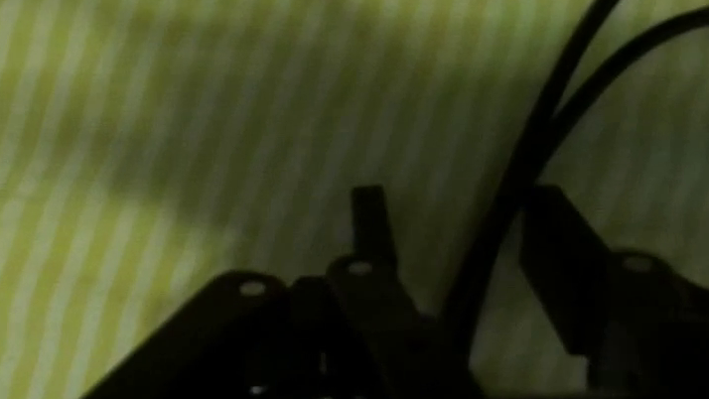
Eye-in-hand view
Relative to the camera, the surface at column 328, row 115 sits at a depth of 0.165 m.
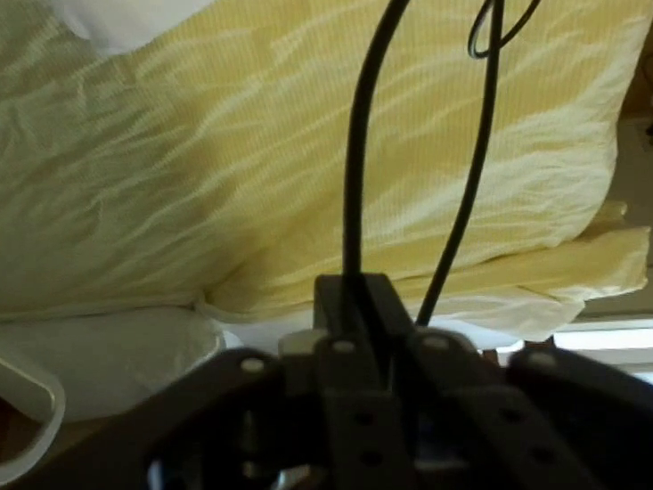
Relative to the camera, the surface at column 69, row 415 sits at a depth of 1.654 m.
